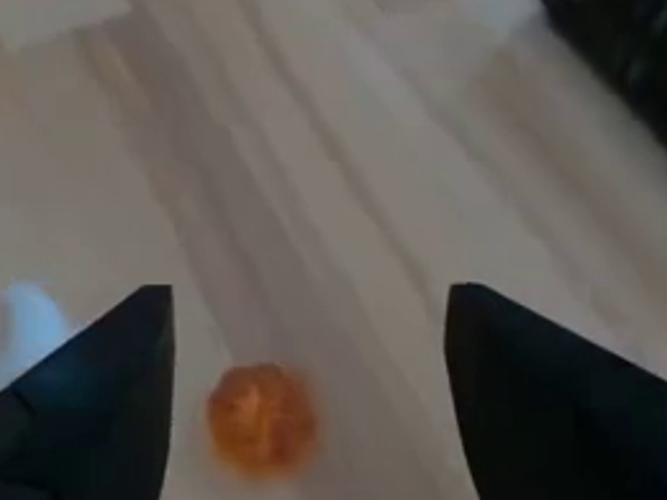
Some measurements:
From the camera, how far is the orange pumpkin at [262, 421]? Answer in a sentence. Measured from the camera, the orange pumpkin at [262, 421] is 18.3 cm away.
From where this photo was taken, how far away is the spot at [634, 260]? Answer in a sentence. The range from the camera to the spot at [634, 260] is 22.6 cm.
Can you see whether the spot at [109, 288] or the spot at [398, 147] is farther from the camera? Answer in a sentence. Between the spot at [109, 288] and the spot at [398, 147], the object deeper in the scene is the spot at [398, 147].
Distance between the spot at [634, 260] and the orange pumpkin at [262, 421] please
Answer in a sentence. The spot at [634, 260] and the orange pumpkin at [262, 421] sit about 10.7 cm from each other.
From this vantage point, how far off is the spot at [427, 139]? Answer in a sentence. The camera's distance to the spot at [427, 139] comes out to 23.4 cm.
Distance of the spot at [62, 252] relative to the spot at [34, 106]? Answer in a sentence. The real-world distance between the spot at [34, 106] and the spot at [62, 252] is approximately 4.7 cm.
